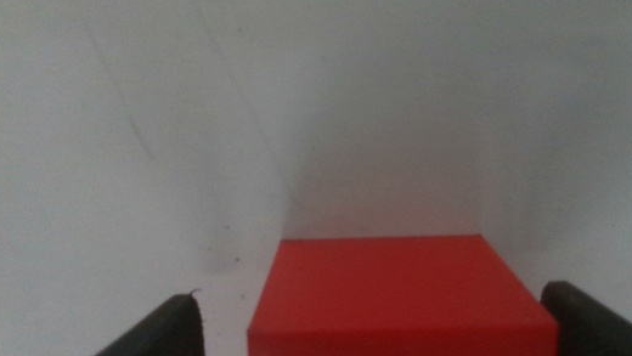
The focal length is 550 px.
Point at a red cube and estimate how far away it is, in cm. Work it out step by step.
Pixel: (400, 321)
Edge pixels: (252, 320), (554, 320)
Apparent span = 554 - 252 = 302 px
True span ~ 5.4 cm
Depth = focal length * true span / apparent span = 550 * 5.4 / 302 = 9.8 cm
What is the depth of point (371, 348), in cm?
9.2
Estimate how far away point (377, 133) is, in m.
0.131
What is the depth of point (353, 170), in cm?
13.3
